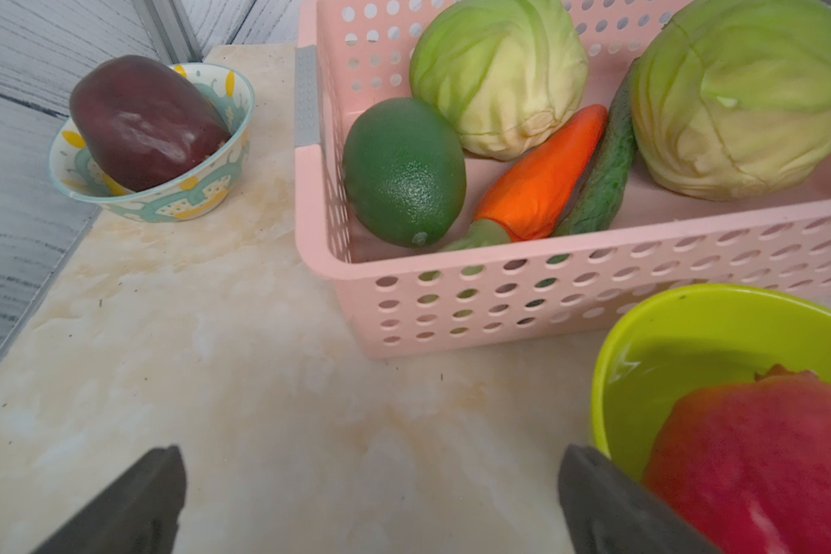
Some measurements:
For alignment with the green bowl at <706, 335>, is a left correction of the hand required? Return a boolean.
False
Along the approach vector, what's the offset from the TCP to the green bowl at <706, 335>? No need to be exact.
5 cm.
